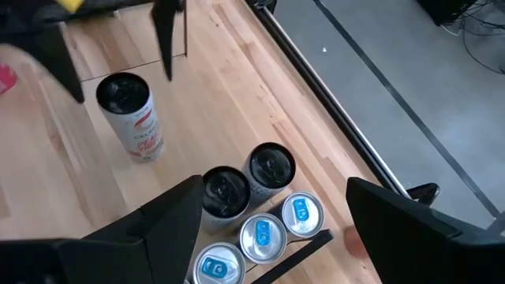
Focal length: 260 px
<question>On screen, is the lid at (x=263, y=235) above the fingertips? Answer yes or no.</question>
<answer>no</answer>
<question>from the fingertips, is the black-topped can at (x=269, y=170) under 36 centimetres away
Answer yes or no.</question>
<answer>yes</answer>
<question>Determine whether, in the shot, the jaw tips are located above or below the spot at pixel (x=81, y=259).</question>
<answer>above</answer>
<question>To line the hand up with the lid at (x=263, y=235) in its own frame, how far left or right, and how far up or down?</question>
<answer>left by 4 millimetres; down by 134 millimetres</answer>
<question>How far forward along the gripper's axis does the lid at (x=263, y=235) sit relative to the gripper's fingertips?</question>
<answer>approx. 124 millimetres</answer>
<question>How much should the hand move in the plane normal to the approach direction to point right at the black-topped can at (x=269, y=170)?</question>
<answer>right by 3 millimetres; down by 73 millimetres</answer>
